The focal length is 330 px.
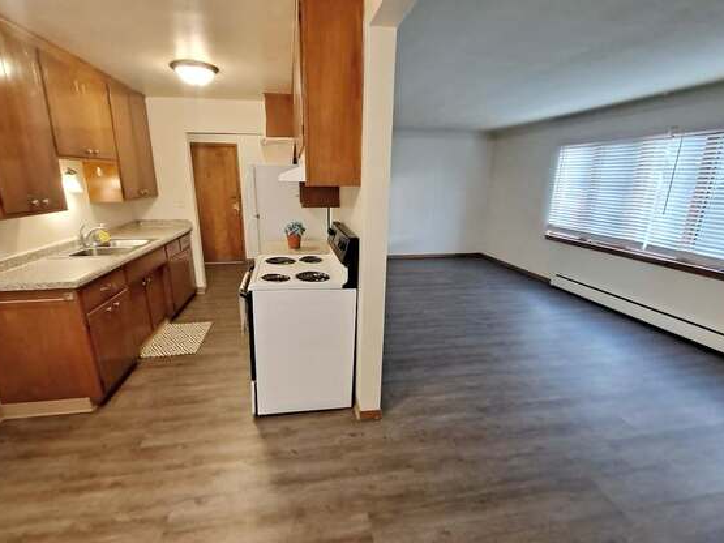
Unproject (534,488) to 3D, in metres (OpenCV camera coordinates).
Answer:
(0.86, 1.09, 1.70)

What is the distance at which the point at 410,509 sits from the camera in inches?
61.6

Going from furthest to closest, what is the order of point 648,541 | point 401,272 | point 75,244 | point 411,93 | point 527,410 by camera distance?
1. point 401,272
2. point 411,93
3. point 75,244
4. point 527,410
5. point 648,541

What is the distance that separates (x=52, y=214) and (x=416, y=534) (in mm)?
3347

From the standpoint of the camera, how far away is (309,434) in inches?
78.4

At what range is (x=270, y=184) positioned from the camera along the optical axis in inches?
159

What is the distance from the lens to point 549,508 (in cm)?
161

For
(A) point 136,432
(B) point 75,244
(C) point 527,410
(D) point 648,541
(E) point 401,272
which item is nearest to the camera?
(D) point 648,541

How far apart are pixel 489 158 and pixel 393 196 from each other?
77.3 inches

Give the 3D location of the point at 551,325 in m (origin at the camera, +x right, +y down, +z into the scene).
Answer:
(2.00, 0.57, 3.60)

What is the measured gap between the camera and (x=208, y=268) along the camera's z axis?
552 cm

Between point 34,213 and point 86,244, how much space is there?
2.88ft

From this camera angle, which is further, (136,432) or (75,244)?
(75,244)

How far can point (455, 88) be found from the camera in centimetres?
319

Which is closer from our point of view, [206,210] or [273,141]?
[273,141]

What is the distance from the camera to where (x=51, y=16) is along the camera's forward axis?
1.90m

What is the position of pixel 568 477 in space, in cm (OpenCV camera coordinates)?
(107, 107, 178)

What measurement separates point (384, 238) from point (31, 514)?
2.12 metres

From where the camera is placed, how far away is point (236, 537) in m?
1.40

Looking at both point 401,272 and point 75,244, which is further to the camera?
point 401,272

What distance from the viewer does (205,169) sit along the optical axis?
544cm

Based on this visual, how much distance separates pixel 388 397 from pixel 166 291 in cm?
252

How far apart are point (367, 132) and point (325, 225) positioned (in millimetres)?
2530
